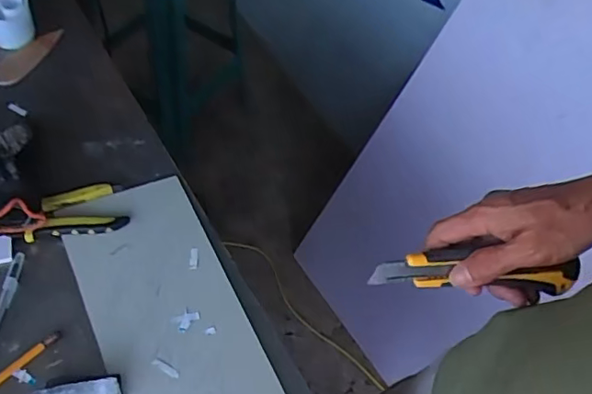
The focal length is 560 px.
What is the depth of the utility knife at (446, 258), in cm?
45.0
